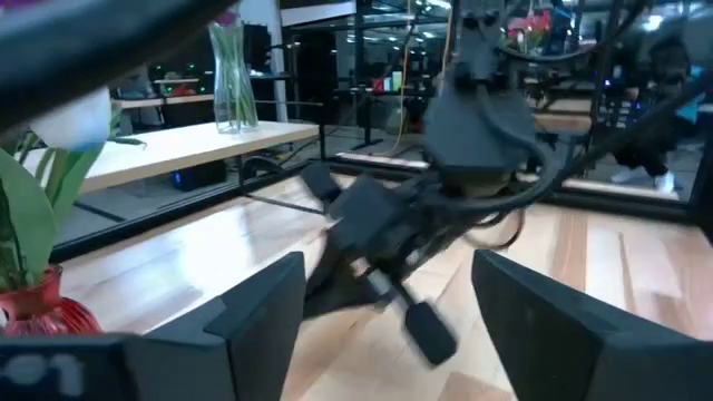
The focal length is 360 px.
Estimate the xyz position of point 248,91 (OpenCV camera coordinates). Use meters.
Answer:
(-0.158, -0.161, 0.519)

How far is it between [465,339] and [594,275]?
0.676 feet

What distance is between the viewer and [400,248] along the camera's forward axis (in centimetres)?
23.2

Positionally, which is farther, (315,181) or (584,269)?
(584,269)

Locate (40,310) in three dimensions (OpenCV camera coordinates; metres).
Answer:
(-0.203, 0.068, 0.228)

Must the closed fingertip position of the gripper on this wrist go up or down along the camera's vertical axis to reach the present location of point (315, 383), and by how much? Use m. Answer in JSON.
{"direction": "down", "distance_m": 0.123}

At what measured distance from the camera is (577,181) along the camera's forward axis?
0.687 meters

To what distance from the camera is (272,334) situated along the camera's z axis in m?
0.077

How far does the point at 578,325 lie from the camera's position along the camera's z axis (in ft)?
0.205

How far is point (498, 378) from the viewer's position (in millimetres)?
285

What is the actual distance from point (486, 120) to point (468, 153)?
2.5cm

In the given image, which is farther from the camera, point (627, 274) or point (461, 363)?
point (627, 274)

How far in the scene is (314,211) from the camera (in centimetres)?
63.1

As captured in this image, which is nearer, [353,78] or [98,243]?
[98,243]

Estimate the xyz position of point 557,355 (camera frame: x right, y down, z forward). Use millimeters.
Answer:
(38, 29, 69)

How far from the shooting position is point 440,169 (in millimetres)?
221

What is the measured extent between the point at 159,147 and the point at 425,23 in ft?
15.934

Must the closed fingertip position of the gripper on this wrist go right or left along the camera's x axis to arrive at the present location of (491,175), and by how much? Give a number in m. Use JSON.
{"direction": "right", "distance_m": 0.072}

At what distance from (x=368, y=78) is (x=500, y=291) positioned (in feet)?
16.525

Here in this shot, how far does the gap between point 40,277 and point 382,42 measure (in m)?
5.020

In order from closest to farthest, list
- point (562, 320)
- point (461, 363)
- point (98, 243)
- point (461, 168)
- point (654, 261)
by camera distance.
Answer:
1. point (562, 320)
2. point (461, 168)
3. point (461, 363)
4. point (654, 261)
5. point (98, 243)

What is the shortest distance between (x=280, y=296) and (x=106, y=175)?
31.5 centimetres

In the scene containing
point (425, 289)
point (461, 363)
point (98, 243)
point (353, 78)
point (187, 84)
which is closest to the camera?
point (461, 363)

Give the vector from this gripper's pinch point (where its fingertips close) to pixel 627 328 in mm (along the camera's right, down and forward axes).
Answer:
(36, 2, -49)

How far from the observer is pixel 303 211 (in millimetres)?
631

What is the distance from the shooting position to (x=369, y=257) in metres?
0.230

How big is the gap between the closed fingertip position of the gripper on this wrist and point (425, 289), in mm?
309
